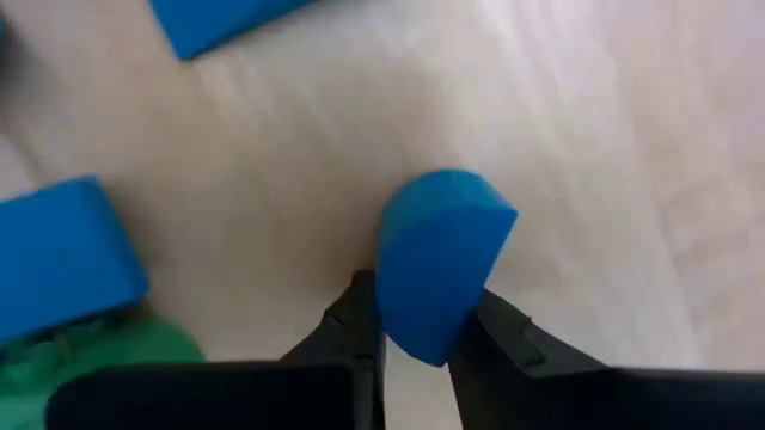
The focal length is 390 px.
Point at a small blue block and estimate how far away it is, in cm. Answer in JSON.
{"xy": [450, 219], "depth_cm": 7.7}
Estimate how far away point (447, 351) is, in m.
0.085
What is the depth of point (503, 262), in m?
0.106
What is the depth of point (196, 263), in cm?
10.1
